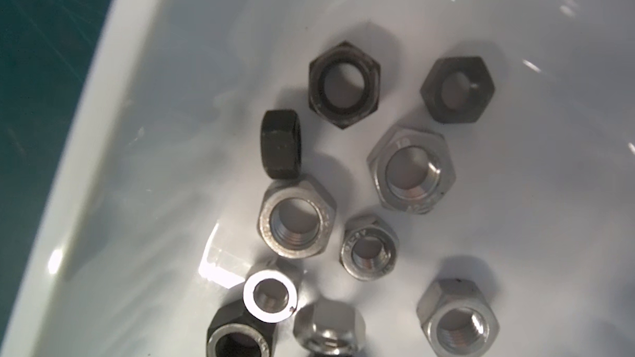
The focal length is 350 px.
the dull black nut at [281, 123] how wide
Roughly 1.2 cm.

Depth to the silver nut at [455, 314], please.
Roughly 12.7 cm.

